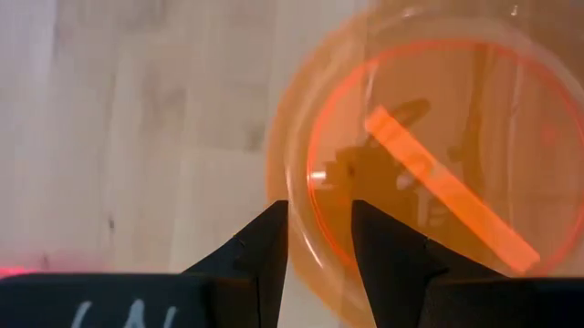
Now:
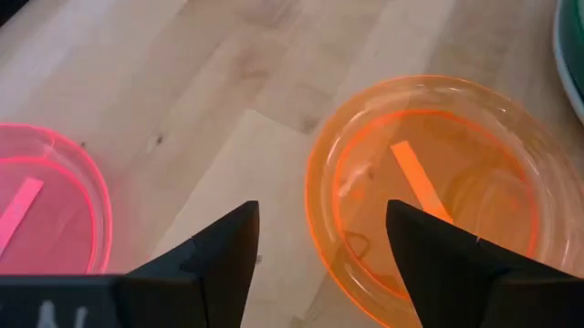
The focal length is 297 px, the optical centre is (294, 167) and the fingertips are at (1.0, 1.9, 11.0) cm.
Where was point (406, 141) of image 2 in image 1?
[381, 107]
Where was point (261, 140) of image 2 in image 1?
[210, 180]
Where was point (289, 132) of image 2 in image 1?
[237, 154]
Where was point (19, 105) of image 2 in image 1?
out of view
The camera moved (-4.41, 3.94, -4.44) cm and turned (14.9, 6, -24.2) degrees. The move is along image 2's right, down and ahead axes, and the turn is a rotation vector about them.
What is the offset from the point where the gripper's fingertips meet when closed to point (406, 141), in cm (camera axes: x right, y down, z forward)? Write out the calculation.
In image 1: (381, 107)
Lens distortion: small
Without the rotation = (381, 107) rotated by (-14.9, -6, 24.2) degrees = (349, 217)
Parallax in y = 217 - 141 = 76 px
Pixels from centre = 217 - 167 = 50 px
Depth = (focal length · move down - pixels from centre · move ahead) / parallax = (297 · 3.94 - 50 · (-4.44)) / 76 = (1170.18 - (-222)) / 76 = 1392.18 / 76 = 18.3 cm
Right of the camera = (x - centre x) · depth / focal length = (406 - 294) · 18.3 / 297 = 6.9 cm
Down from the camera = (y - centre y) · depth / focal length = (141 - 167) · 18.3 / 297 = -1.6 cm
Offset = (right, down, depth) - fingertips = (6.9, -1.6, 18.3) - (1.0, 1.9, 11.0) = (5.9, -3.5, 7.3) cm
Would closing now pinch that exact spot? no
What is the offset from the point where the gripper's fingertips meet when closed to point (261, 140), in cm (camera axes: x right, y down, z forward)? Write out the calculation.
In image 1: (210, 180)
Lens distortion: small
Without the rotation = (210, 180) rotated by (-14.9, -6, 24.2) degrees = (158, 214)
Parallax in x = 158 - 261 = -103 px
Pixels from centre = 158 - 294 = -136 px
Depth = (focal length · move right - pixels from centre · move ahead) / parallax = (297 · (-4.41) - (-136) · (-4.44)) / (-103) = (-1309.77 - 603.84) / (-103) = -1913.61 / (-103) = 18.6 cm
Right of the camera = (x - centre x) · depth / focal length = (261 - 294) · 18.6 / 297 = -2.1 cm
Down from the camera = (y - centre y) · depth / focal length = (140 - 167) · 18.6 / 297 = -1.7 cm
Offset = (right, down, depth) - fingertips = (-2.1, -1.7, 18.6) - (1.0, 1.9, 11.0) = (-3.1, -3.6, 7.6) cm
Would closing now pinch that exact spot? no
